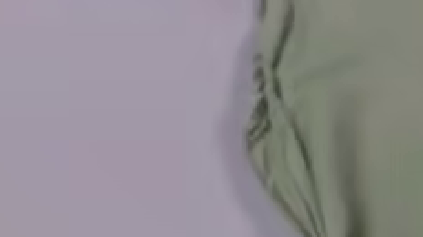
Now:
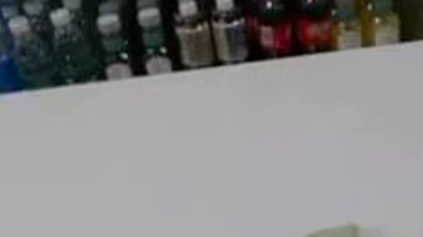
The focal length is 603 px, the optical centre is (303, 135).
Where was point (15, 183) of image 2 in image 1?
out of view
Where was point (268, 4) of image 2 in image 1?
out of view
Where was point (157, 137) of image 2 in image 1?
out of view
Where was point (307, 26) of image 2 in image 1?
out of view
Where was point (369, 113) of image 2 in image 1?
out of view
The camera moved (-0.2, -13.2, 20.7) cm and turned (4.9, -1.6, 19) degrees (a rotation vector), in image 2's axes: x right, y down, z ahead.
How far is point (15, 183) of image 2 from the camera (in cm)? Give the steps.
Match in image 1: out of view, so can't triangulate
Depth ≈ 30.1 cm
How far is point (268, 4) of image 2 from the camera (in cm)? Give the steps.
Match in image 1: out of view, so can't triangulate
Depth ≈ 111.1 cm
